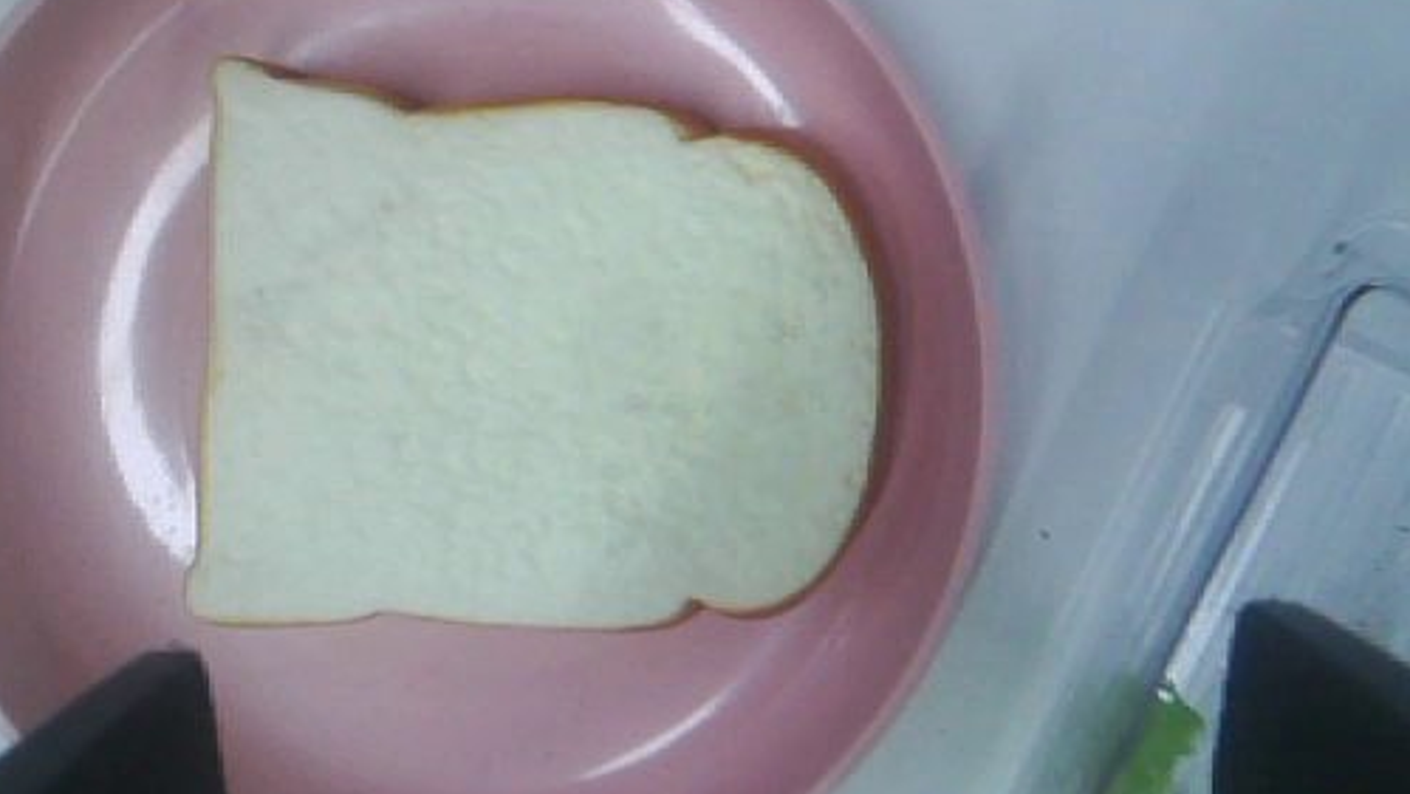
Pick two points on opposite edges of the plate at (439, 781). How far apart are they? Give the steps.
Real size ≈ 20.5 cm
Edges: (3, 30), (890, 713)
Size in pixels = √((890 − 3)² + (713 − 30)²) = 1119 px
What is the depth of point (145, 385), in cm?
28.6
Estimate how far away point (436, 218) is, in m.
0.262
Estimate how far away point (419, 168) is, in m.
0.262
